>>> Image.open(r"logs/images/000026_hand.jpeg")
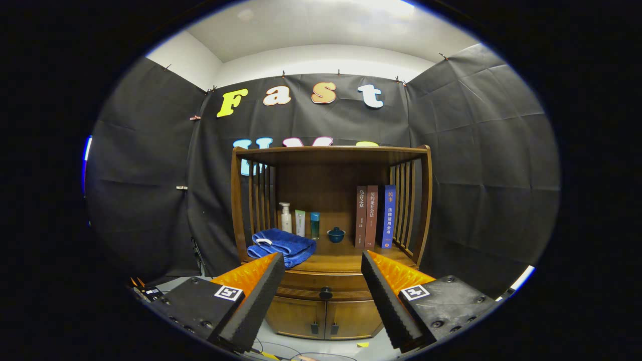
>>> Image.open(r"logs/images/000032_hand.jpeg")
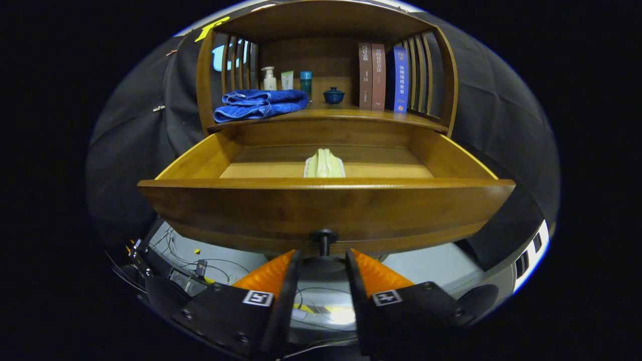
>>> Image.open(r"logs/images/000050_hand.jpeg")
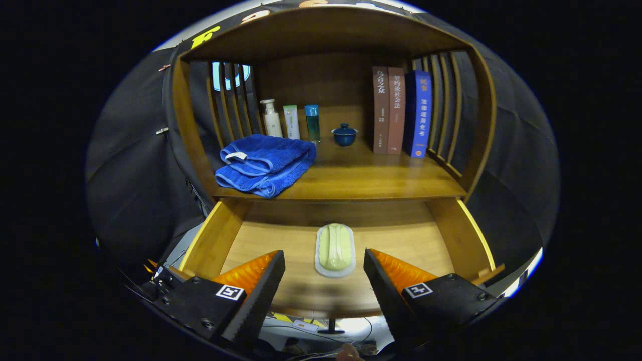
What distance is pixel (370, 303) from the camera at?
7.9 inches
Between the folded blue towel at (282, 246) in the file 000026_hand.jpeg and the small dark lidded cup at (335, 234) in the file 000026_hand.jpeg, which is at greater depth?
The small dark lidded cup
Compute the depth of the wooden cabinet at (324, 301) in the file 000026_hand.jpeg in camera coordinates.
14.5 inches
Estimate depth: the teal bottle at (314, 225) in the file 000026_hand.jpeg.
25.9 inches
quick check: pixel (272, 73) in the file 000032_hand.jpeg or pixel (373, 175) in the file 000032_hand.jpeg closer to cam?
Pixel (373, 175) in the file 000032_hand.jpeg
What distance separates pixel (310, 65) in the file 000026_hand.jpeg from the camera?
50.6 inches
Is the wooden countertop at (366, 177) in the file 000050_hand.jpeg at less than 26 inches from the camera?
Yes
